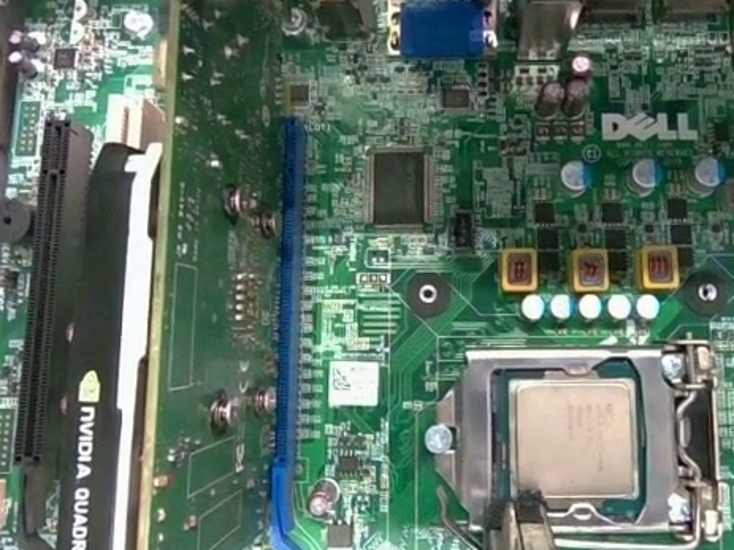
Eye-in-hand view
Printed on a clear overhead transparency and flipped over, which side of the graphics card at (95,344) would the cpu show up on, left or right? Left
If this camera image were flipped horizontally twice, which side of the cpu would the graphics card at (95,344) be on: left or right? Left
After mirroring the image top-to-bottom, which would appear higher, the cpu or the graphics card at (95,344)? The cpu
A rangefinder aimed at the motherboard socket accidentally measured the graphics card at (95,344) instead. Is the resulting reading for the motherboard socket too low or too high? Too low
